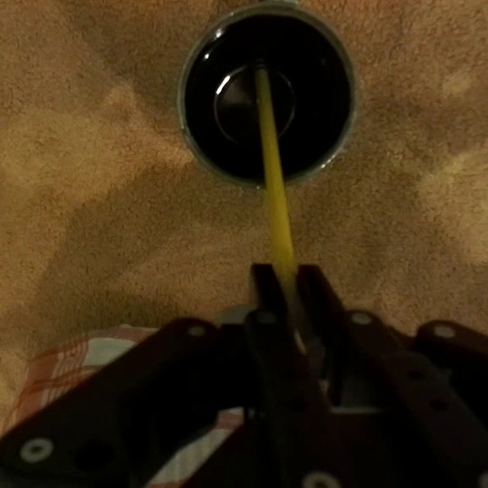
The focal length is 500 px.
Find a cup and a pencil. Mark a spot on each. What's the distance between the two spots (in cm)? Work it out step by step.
Cup: pixel (348, 95), depth ≈ 20.4 cm
Pencil: pixel (275, 190), depth ≈ 19.2 cm
Gap across the image ≈ 5.1 cm
Depth gap = 20.4 - 19.2 = 1.2 cm
Straight-line distance = √(gap across the image² + depth gap²) = √(5.1² + 1.2²) = 5.2 cm
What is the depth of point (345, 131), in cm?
20.6
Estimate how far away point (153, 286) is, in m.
0.317
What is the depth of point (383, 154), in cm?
28.9
